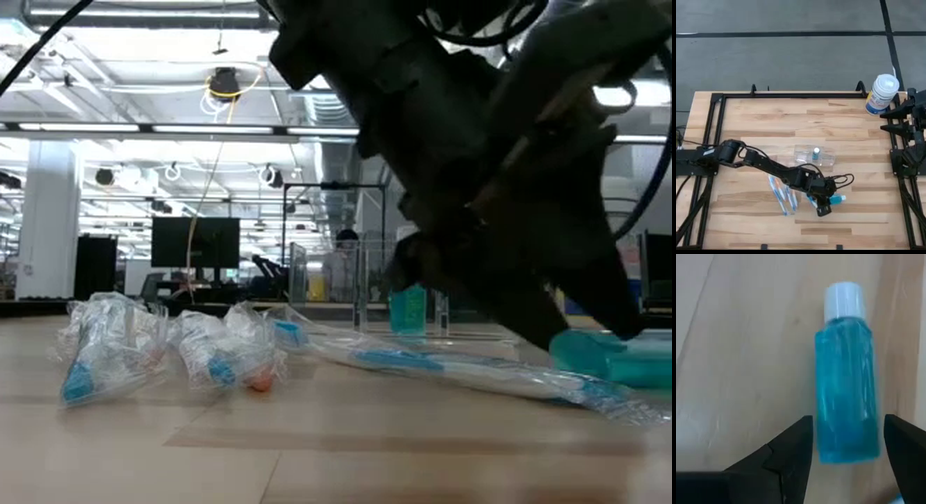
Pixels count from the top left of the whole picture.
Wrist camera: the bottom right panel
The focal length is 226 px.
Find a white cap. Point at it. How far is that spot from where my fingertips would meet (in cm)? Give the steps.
Where the fingertips would meet: pixel (851, 420), depth ~ 11.0 cm
White cap: pixel (844, 302), depth ~ 11.1 cm
Forward = object depth - fingertip depth = 11.1 - 11.0 = 0.1 cm
Right of the fingertips ~ -0.3 cm
Down from the fingertips ~ -5.8 cm
Distance = sqrt(forward**2 + right**2 + down**2) = sqrt(0.1**2 + (-0.3)**2 + (-5.8)**2) = 5.8 cm
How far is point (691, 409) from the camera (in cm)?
10.1
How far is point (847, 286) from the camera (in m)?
0.114
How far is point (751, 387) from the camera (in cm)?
11.2
